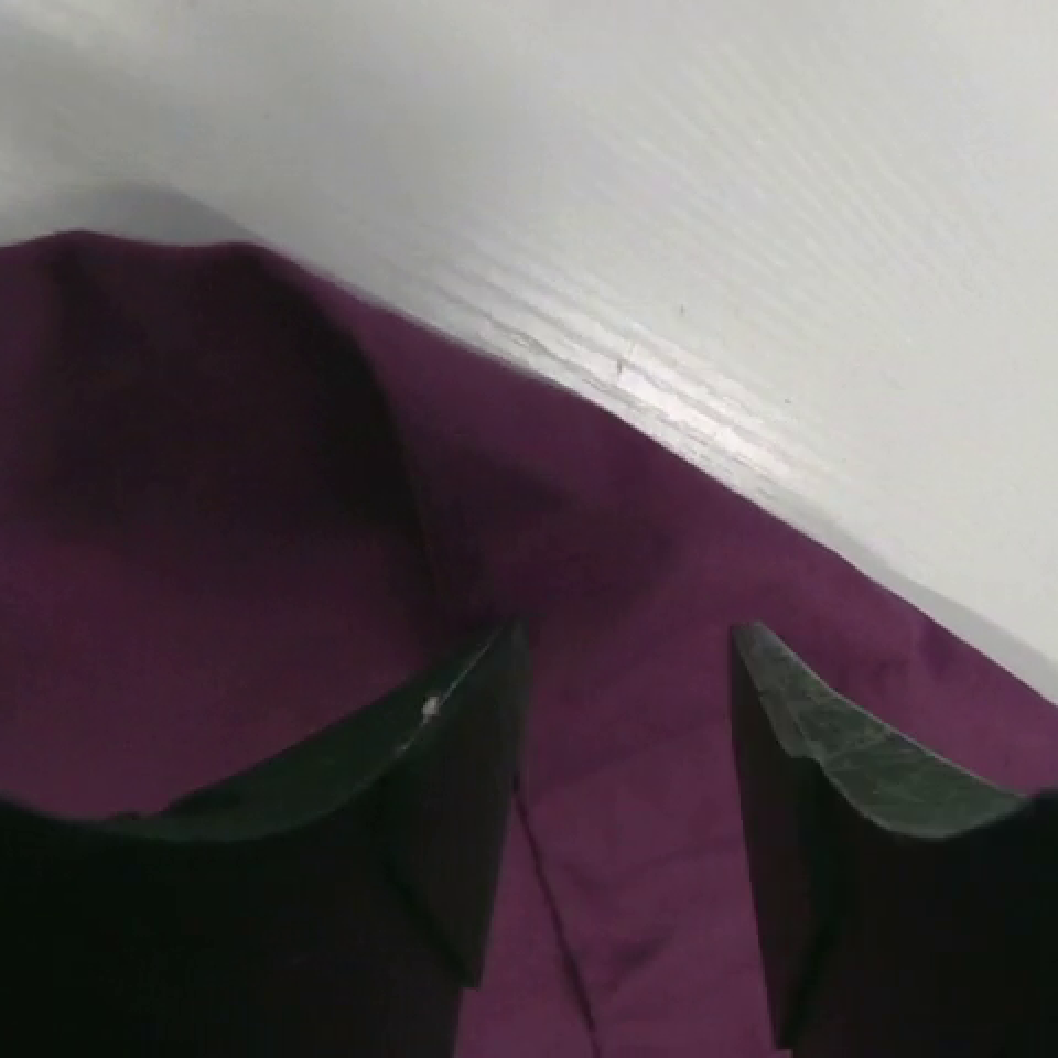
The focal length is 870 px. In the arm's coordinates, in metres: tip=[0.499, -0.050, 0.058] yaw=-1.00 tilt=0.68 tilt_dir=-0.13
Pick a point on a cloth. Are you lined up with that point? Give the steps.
Cloth: at (239, 490)
Where the gripper would land if lowered vertically: (562, 573)
Gap right in the image ≈ -0.055 m
Gap up in the image ≈ 0.026 m
Image right, in the arm's axes = (cos(yaw), sin(yaw)) = (cos(-1.00), sin(-1.00)) = (0.540, -0.841)
Image up, in the arm's axes = (-sin(yaw), cos(yaw)) = (0.841, 0.540)
Move = gap right × image right + gap up × image up = -0.055 × (0.540, -0.841) + 0.026 × (0.841, 0.540) = (-0.008, 0.060) m
New position = tip + move = (0.499, -0.050) + (-0.008, 0.060) = (0.491, 0.010) m
Distance to move = √((-0.008)² + 0.060²) = 0.061 m
Lined up (within 0.02 m)? 0.061 ≥ 0.02, so no
